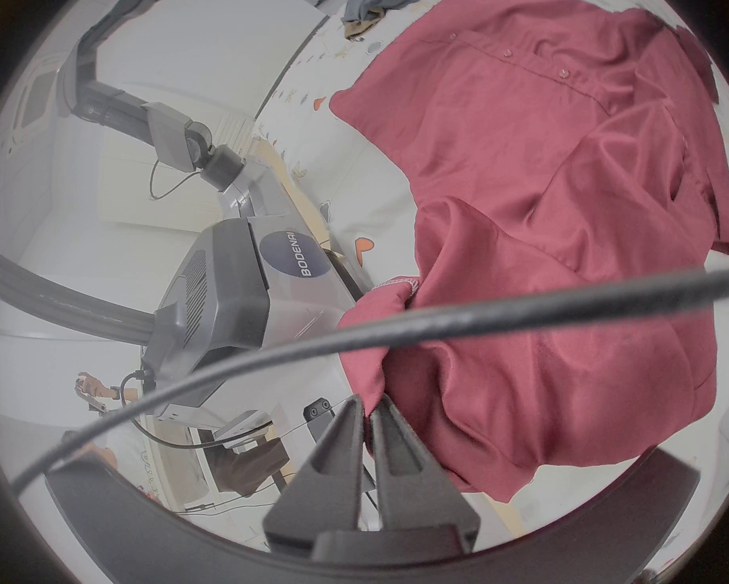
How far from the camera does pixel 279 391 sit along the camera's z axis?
17.7cm

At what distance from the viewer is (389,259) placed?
0.822ft

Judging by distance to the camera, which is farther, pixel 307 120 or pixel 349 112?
pixel 307 120

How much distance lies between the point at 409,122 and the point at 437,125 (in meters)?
0.050

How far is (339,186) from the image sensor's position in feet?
1.051

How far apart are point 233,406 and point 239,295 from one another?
13.8 cm

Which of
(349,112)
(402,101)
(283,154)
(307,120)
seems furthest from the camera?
(283,154)

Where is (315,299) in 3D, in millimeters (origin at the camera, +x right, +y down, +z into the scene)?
(-43, 6, 179)

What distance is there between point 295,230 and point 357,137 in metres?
0.206

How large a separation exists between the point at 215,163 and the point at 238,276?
333 mm

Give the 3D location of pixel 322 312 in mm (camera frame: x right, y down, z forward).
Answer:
(-37, 18, 176)

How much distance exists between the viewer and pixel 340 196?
318 mm

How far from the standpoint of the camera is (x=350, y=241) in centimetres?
29.3

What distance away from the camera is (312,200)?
383 mm

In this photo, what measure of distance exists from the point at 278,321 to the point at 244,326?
0.027m

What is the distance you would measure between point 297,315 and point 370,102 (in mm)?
332

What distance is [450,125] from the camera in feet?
0.561

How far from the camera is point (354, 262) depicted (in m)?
0.300

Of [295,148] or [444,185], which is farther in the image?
[295,148]

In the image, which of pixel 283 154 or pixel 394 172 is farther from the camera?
pixel 283 154

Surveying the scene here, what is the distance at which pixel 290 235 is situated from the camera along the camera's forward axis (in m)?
0.226

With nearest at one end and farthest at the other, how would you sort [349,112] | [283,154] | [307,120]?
1. [349,112]
2. [307,120]
3. [283,154]

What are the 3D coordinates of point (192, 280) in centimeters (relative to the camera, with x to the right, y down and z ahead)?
(-17.7, -1.2, 17.5)
